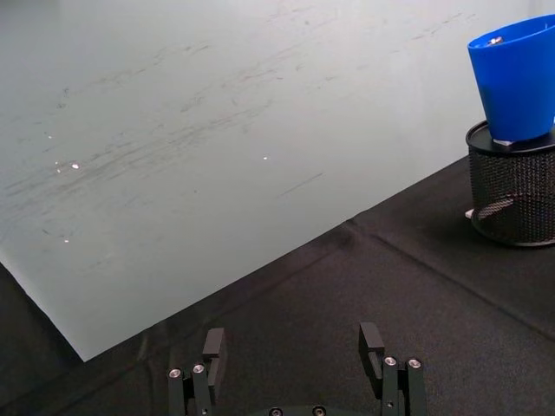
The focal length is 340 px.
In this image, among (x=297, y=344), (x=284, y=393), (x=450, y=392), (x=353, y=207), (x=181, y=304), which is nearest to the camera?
(x=450, y=392)

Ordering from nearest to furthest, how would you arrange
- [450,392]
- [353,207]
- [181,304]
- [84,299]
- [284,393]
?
[450,392] < [284,393] < [84,299] < [181,304] < [353,207]

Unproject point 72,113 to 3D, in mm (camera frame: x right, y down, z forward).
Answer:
(-351, -151, 575)

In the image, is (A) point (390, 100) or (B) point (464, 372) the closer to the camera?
(B) point (464, 372)

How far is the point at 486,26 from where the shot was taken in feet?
2.63

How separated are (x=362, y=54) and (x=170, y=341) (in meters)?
0.65

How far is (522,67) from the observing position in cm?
24.6

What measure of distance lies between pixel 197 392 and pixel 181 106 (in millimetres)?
571

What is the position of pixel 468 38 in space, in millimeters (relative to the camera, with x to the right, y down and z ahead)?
(446, -387, 796)

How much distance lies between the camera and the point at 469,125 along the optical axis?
871mm

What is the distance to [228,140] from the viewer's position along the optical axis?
67.7 centimetres

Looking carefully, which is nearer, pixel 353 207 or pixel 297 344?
pixel 297 344

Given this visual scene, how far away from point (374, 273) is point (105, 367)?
31.5 centimetres

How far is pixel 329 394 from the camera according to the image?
0.841ft

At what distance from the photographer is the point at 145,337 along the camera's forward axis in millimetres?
401

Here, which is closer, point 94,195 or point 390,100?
point 94,195

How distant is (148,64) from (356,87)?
420mm

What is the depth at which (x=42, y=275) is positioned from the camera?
2.076 ft

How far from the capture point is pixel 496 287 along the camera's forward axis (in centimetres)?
28.2

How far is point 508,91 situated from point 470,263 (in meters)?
0.15

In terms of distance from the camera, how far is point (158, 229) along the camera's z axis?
68.1cm

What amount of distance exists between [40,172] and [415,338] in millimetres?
629

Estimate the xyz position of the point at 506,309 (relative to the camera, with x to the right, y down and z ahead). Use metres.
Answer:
(0.176, 0.083, 0.262)
